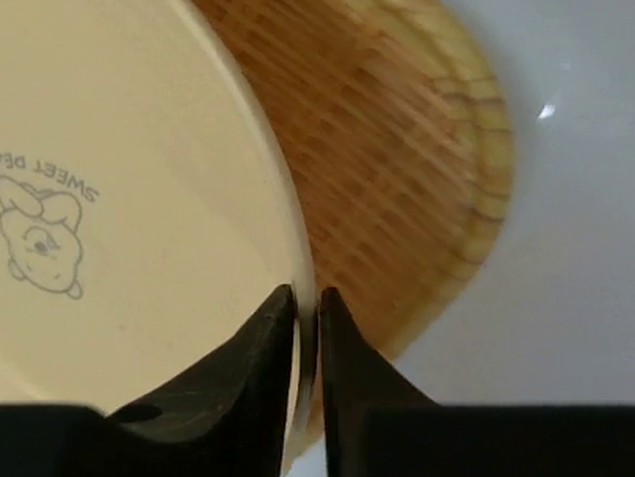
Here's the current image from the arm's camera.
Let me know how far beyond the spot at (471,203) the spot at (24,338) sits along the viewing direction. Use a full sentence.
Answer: Along the optical axis, the spot at (24,338) is offset behind the spot at (471,203) by 3.3 centimetres.
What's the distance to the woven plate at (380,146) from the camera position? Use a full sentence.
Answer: The estimated depth of the woven plate at (380,146) from the camera is 17.8 centimetres.
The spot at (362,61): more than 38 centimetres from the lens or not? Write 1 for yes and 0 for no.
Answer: 0
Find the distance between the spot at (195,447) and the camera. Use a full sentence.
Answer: The camera is separated from the spot at (195,447) by 4.3 centimetres.
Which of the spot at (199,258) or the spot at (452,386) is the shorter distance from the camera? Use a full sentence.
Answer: The spot at (199,258) and the spot at (452,386) differ in depth, and the closer of them is the spot at (199,258).
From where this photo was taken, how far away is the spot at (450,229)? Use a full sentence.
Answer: In camera coordinates, the spot at (450,229) has a depth of 18.4 centimetres.
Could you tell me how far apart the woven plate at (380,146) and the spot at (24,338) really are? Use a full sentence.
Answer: In the real scene, the woven plate at (380,146) and the spot at (24,338) are separated by 13.6 centimetres, point to point.
